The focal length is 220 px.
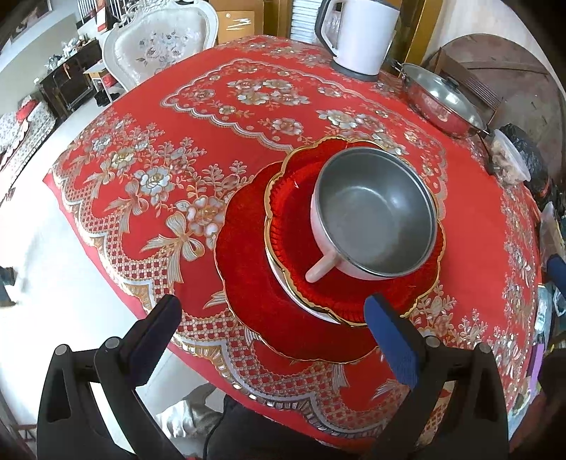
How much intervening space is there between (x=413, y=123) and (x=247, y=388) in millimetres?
550

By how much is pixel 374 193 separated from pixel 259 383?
0.211 meters

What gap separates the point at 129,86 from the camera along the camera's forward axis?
605 millimetres

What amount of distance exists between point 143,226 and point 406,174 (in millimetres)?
290

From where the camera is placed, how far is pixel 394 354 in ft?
0.230

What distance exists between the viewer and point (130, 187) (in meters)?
0.264

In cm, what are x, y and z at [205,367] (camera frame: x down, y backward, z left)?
(13.4, -18.1, 6.7)

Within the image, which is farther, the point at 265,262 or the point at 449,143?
the point at 449,143

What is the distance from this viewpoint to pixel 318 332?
0.511 ft

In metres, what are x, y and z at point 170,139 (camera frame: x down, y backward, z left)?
(-0.150, -0.303, 0.165)

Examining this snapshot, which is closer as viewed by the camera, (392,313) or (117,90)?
(392,313)

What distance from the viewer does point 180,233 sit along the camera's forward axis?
0.238m

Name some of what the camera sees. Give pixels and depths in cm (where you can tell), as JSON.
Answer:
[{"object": "lidded steel pot", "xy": [442, 103]}, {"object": "smaller red gold-rimmed plate", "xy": [293, 212], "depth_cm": 16.9}, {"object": "big red plate", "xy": [247, 283], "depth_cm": 17.1}, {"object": "white kettle", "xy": [357, 35]}, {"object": "tablecloth", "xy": [212, 117], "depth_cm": 32.6}, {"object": "metal bowl", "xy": [371, 216], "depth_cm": 17.4}]

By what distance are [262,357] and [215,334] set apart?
52mm

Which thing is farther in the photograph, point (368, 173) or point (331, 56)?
point (331, 56)

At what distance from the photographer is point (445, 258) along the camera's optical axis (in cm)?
23.7

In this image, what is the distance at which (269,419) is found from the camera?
163mm

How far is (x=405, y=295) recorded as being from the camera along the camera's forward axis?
0.148 meters
